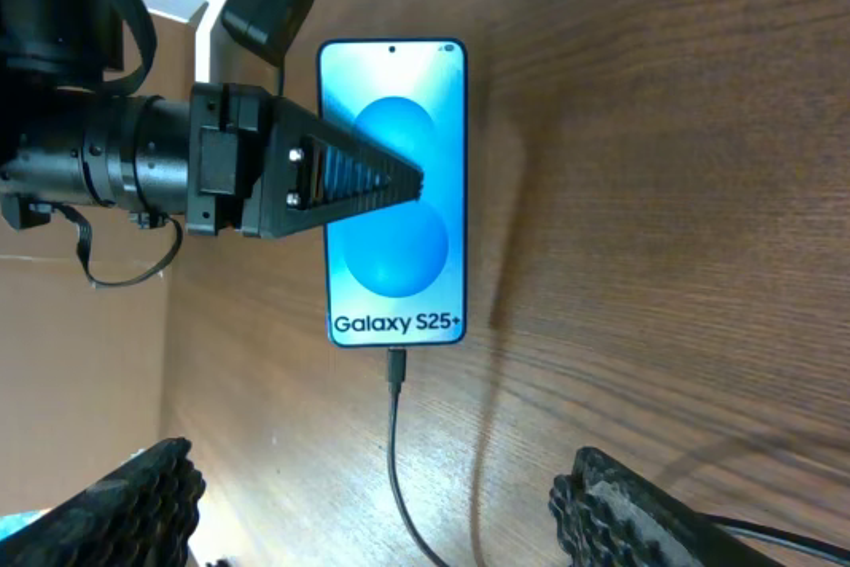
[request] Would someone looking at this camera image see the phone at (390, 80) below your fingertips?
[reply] No
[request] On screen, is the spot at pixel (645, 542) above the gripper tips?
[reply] No
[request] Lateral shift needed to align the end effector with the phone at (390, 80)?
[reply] Right: 0.002 m
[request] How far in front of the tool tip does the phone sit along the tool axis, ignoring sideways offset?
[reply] 0.205 m
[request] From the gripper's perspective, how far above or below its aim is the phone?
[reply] Up: 0.054 m
